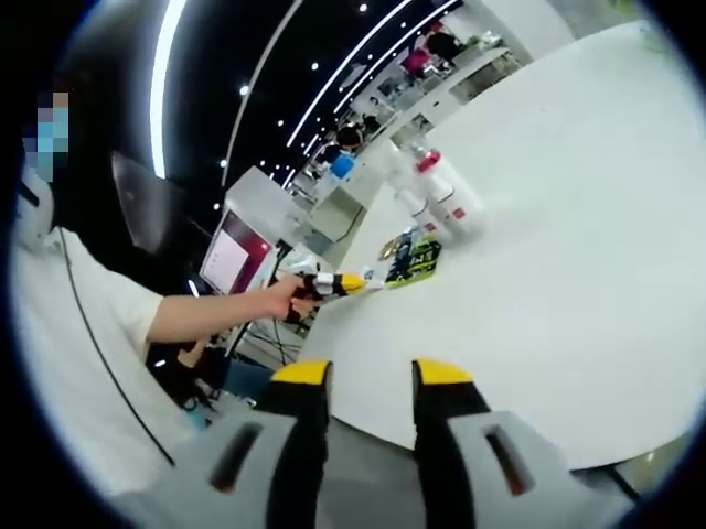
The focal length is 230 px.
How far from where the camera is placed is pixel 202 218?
13.393 feet

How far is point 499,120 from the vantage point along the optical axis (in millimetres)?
472

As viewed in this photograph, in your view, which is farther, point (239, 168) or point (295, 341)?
point (239, 168)

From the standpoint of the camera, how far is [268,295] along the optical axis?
1.398ft

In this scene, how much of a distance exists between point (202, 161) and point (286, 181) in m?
2.22

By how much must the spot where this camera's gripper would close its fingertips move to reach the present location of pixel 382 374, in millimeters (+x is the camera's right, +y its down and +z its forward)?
(7, 107, 167)

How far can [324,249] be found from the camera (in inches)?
183.07

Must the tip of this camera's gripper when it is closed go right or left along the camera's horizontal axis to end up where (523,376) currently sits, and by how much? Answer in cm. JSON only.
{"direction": "right", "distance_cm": 12.3}

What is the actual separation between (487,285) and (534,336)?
0.10 metres

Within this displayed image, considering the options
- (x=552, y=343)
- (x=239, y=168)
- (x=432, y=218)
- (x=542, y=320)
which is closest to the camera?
(x=552, y=343)

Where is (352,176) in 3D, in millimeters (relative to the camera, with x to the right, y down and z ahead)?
(-223, -1108, 3000)

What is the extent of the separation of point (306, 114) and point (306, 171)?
1477 mm

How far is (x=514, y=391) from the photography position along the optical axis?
0.14m

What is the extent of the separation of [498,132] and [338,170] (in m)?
2.99

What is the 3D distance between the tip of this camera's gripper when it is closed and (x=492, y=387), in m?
0.13

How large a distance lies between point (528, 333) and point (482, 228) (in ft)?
0.61

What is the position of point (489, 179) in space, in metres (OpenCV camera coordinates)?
(0.223, -0.147, 0.370)

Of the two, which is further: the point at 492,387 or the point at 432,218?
the point at 432,218

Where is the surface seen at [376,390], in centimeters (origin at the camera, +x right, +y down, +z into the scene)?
(1.1, 18.2, 28.0)

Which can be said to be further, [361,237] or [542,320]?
[361,237]

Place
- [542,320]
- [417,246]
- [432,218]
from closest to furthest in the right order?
1. [542,320]
2. [432,218]
3. [417,246]

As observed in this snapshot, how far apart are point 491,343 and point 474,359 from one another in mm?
24

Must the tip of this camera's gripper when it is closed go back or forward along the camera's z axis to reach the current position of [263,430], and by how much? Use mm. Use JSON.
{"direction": "back", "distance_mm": 76}

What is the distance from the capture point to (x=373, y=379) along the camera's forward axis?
300mm

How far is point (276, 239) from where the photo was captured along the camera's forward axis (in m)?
4.67

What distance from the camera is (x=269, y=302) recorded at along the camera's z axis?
0.42m

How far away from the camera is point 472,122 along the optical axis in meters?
0.61
